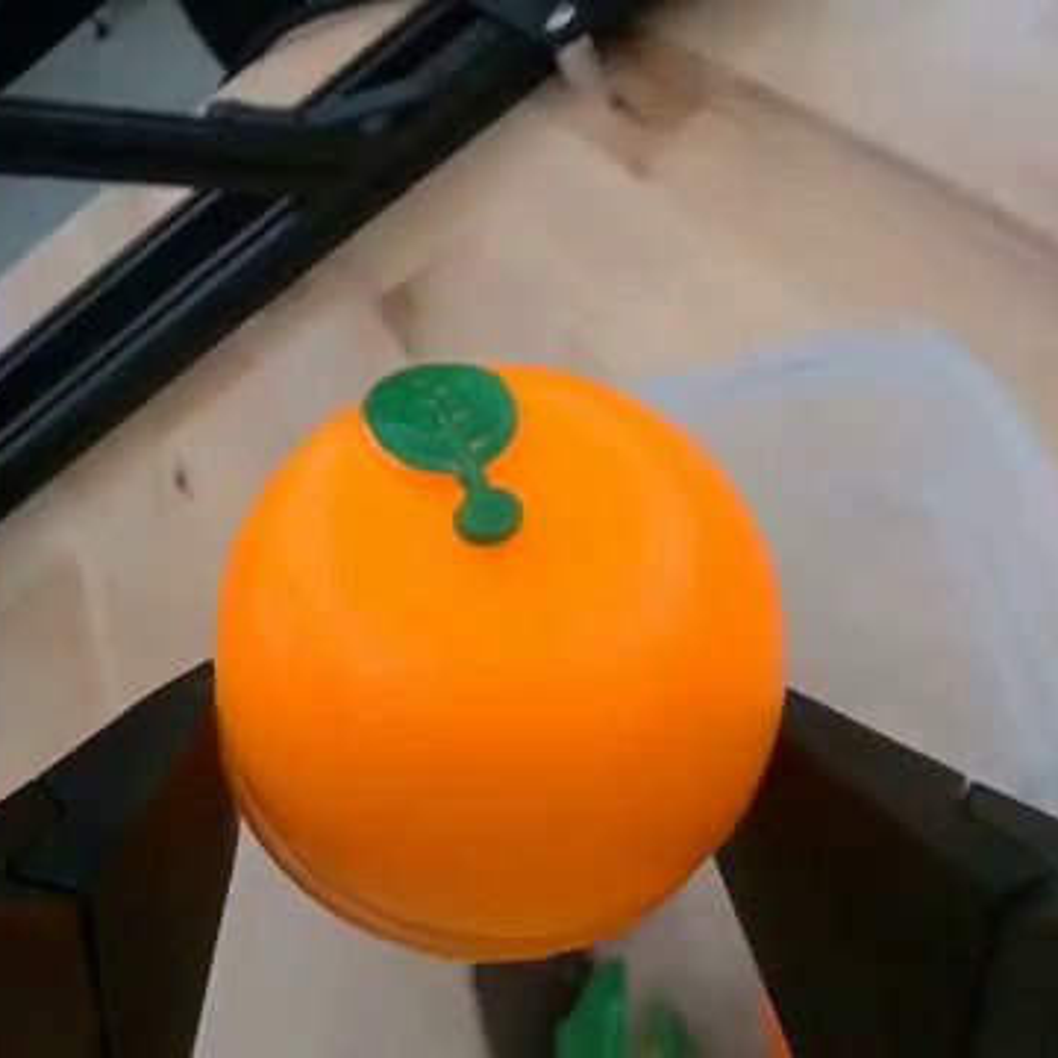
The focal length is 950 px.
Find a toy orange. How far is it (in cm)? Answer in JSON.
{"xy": [501, 650], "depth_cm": 7.5}
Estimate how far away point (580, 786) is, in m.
0.074
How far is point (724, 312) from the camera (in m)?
0.257
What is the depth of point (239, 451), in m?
0.334
